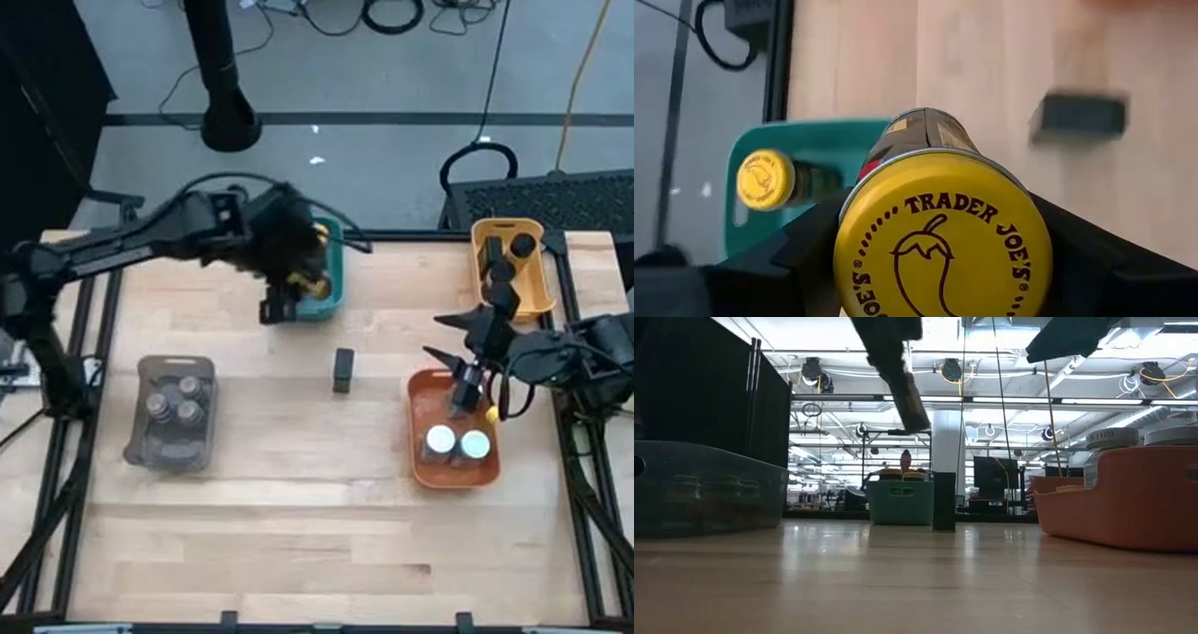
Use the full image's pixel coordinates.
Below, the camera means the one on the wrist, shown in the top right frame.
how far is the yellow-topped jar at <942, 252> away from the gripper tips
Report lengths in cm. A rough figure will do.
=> 4 cm
